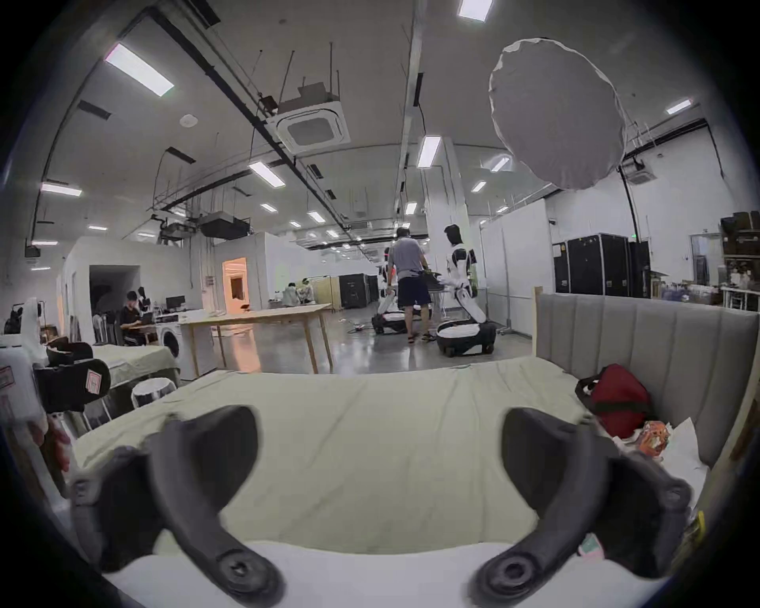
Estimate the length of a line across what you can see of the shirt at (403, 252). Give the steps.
Physical size: about 56.5 cm
Endpoints: (400, 238), (408, 276)
Size in pixels = sqrt((408 - 400)^2 + (276 - 238)^2) = 39 px
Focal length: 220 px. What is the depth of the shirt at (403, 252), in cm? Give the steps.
Depth = focal length * physical size / size in pixels = 220 * 56.5 / 39 = 318.7 cm
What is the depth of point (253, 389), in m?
0.972
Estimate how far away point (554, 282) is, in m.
2.101
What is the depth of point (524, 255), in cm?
255.3
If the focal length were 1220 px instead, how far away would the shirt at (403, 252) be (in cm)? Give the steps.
Depth = focal length * physical size / size in pixels = 1220 * 56.5 / 39 = 1767.4 cm
